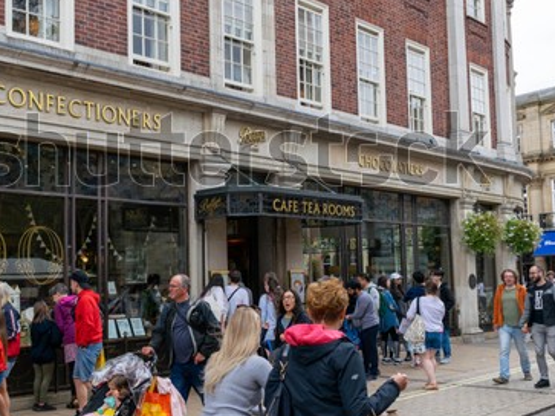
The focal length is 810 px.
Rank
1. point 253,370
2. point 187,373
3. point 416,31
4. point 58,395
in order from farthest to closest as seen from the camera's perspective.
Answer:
point 416,31, point 58,395, point 187,373, point 253,370

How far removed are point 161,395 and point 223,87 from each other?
312 inches

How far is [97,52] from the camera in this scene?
11.8 m

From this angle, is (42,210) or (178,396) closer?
(178,396)

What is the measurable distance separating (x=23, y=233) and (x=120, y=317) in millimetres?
2120

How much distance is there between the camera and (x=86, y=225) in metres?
11.8

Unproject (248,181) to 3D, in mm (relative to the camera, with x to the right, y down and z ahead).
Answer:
(-520, -478, 14410)

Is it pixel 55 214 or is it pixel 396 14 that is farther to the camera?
pixel 396 14

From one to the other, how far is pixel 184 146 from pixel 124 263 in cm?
214

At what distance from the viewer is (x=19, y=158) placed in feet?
35.8

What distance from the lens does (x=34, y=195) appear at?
436 inches

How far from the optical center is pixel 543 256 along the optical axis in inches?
1979

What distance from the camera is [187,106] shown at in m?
13.0

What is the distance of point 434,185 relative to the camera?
19779 millimetres

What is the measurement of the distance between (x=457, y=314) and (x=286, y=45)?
8.69 meters

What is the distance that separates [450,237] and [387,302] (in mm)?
6039

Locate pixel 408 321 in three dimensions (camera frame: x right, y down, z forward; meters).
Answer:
(2.14, 1.85, 13.46)

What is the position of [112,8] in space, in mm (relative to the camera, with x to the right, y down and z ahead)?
(-2510, -3033, 12067)

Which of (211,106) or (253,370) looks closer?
(253,370)

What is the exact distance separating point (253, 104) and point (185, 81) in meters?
1.50

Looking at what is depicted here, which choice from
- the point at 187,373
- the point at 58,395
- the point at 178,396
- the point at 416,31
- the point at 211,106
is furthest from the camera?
the point at 416,31

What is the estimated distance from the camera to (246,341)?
16.3 ft

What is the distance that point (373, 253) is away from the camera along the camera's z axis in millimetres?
17935
